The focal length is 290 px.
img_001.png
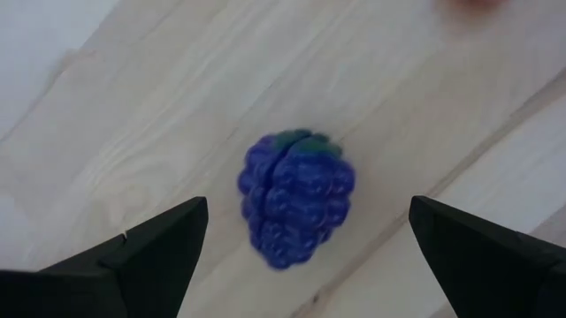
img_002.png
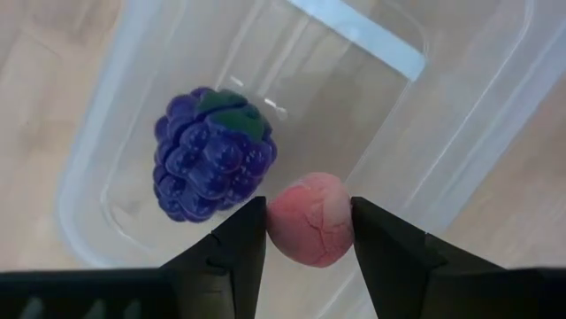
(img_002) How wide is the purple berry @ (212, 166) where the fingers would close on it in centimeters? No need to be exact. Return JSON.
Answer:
{"value_cm": 5}
